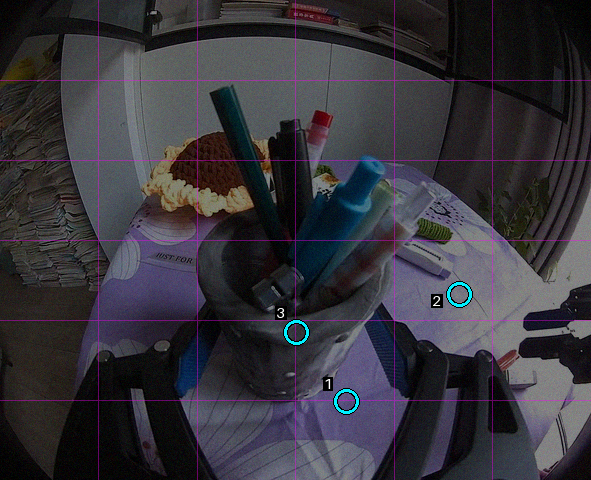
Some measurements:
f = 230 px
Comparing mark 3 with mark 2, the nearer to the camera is mark 3.
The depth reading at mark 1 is 0.115 m.
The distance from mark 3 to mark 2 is 0.216 m.
